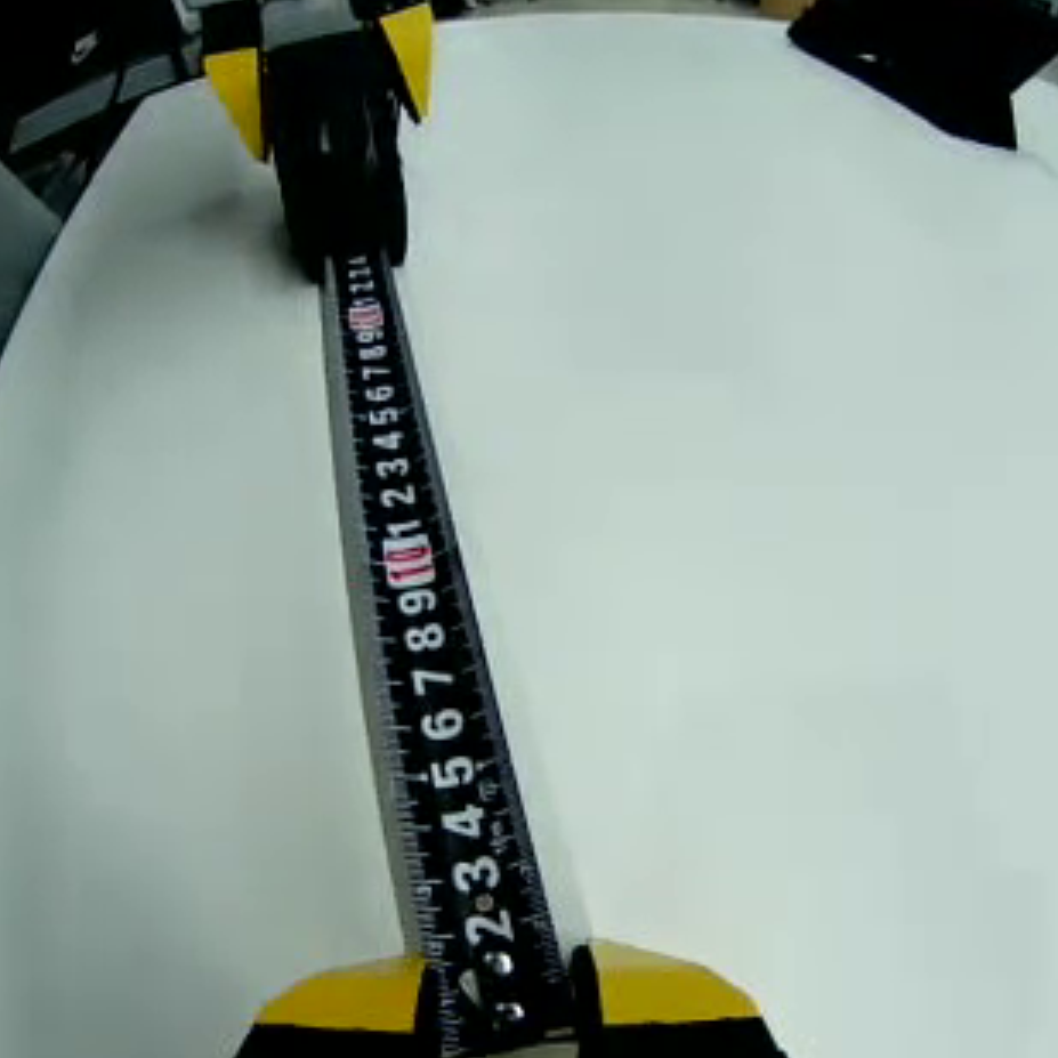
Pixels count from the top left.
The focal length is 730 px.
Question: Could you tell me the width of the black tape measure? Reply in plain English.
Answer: Best guess: 2.6 cm.

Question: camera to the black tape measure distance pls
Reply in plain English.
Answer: Roughly 13.3 cm.

